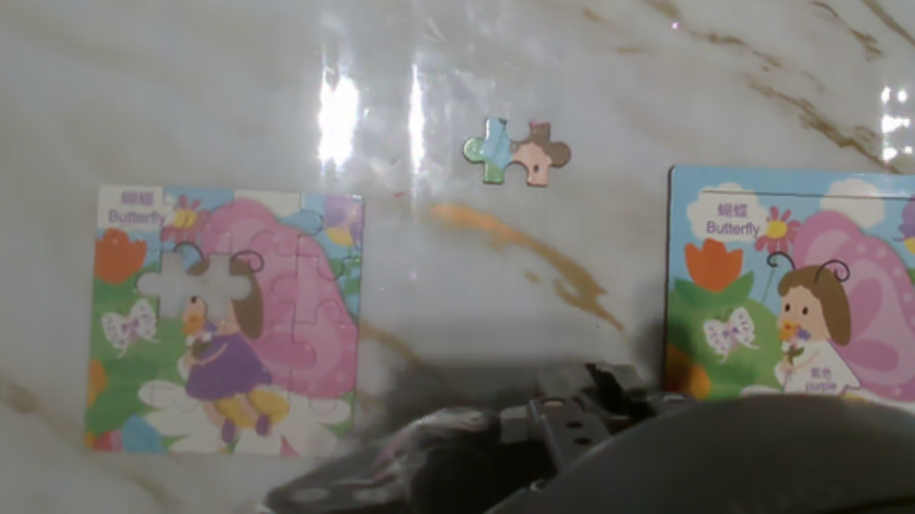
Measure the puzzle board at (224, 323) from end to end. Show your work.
Actual size: about 12.0 cm
Endpoints: (92, 316), (355, 330)
Size in pixels = sqrt((355 - 92)^2 + (330 - 316)^2) = 263 px
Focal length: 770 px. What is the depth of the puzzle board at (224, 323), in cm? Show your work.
Distance = focal length * actual size / size in pixels = 770 * 12.0 / 263 = 35.1 cm
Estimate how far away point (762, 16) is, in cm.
37.8
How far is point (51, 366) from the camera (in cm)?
35.2
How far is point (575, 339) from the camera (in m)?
0.37
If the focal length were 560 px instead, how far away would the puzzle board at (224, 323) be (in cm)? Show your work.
Distance = focal length * actual size / size in pixels = 560 * 12.0 / 263 = 25.6 cm
